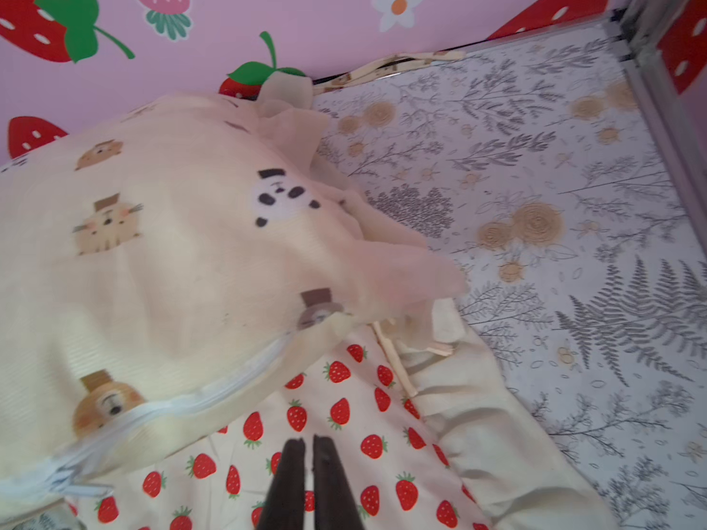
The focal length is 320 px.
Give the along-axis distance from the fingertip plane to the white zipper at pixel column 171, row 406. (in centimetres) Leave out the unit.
2.9
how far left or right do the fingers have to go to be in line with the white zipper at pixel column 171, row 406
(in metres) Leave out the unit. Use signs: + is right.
-0.053
